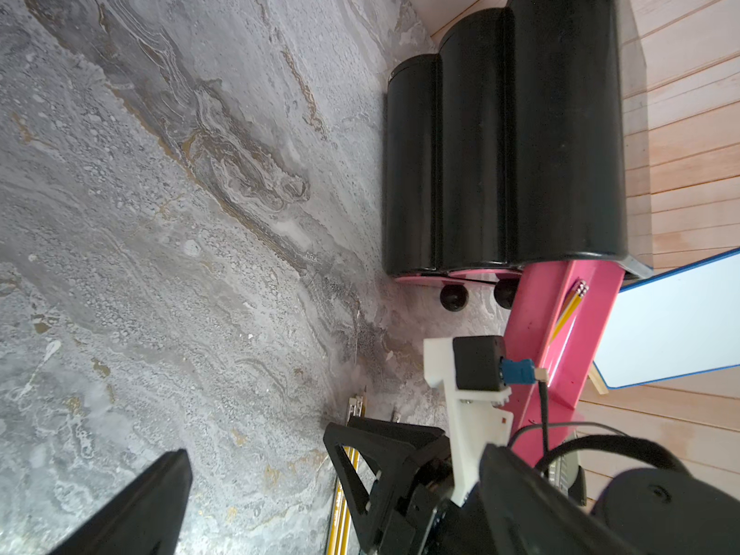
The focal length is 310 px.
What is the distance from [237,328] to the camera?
211 mm

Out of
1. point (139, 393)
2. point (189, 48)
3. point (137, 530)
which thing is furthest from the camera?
point (189, 48)

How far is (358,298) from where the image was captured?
11.72 inches

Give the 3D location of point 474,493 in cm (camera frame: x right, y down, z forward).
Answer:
(5.7, 11.4, 18.0)

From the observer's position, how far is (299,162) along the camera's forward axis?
0.257 metres

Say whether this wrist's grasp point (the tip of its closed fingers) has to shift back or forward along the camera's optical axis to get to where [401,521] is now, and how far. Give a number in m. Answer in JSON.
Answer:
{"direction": "forward", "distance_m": 0.084}

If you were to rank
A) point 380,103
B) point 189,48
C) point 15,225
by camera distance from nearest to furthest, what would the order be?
point 15,225 < point 189,48 < point 380,103

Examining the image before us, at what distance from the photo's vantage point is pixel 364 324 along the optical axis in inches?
11.90

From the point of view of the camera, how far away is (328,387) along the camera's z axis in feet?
0.875

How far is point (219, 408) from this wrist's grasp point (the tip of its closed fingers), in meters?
0.143

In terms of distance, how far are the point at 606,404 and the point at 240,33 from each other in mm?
915

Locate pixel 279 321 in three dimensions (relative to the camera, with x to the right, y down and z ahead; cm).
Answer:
(-7.2, 3.3, 23.5)

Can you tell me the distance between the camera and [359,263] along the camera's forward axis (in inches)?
11.86

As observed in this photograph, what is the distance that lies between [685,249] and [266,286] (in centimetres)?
83.0

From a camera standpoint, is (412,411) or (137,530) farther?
(412,411)

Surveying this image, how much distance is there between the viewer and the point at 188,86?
19.5 centimetres

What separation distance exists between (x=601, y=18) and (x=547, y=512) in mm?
273

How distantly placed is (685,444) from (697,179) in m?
0.461

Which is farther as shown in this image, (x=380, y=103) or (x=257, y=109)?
(x=380, y=103)

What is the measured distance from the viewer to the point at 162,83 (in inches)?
7.24

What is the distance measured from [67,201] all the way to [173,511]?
0.162 meters

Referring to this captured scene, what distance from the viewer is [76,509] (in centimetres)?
14.3

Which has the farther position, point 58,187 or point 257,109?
point 257,109

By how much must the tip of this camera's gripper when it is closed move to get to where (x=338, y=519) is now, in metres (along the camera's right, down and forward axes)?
(-0.017, 0.141, 0.166)

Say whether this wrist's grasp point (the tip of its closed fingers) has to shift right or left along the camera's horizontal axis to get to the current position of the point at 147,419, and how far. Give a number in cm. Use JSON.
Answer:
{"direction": "left", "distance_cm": 12.1}

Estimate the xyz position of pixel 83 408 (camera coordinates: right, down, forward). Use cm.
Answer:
(-15.3, 6.5, 14.7)

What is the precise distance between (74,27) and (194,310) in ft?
0.523
